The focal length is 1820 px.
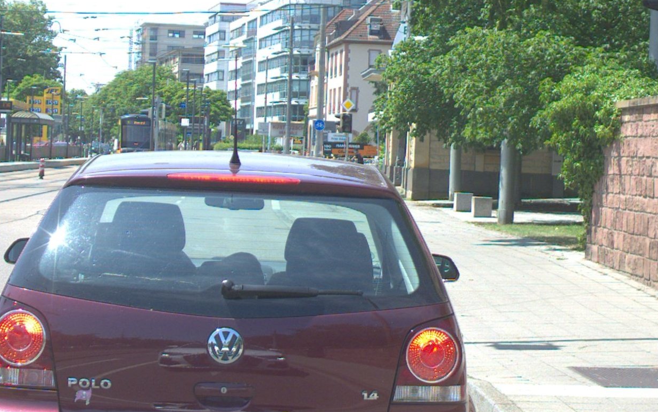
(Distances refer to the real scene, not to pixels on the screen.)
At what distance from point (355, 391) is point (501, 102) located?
38175 mm

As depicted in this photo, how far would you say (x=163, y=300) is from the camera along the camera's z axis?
5777 millimetres

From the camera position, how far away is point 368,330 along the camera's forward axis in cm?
545

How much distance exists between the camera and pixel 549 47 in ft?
127

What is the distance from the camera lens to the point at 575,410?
10.3m

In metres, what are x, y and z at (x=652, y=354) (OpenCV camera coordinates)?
(2.43, 1.11, 13.79)

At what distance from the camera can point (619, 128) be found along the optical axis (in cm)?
2194

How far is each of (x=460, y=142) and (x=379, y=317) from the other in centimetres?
4615

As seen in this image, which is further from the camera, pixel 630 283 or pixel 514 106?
pixel 514 106

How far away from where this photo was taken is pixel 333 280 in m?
5.84

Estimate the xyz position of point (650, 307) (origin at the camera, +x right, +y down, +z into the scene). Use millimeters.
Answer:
(3156, 991, 18040)

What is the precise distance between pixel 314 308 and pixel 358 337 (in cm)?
21

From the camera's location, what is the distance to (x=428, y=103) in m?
53.4

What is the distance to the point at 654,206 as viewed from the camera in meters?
20.7

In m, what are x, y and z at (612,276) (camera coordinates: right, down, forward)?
(3.27, 0.80, 21.18)

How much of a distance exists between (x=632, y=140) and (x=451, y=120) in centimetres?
3077

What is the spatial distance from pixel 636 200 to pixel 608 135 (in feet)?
3.77

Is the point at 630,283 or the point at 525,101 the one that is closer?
the point at 630,283

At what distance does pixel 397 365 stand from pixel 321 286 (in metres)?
0.45

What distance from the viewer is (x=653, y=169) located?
68.1 ft
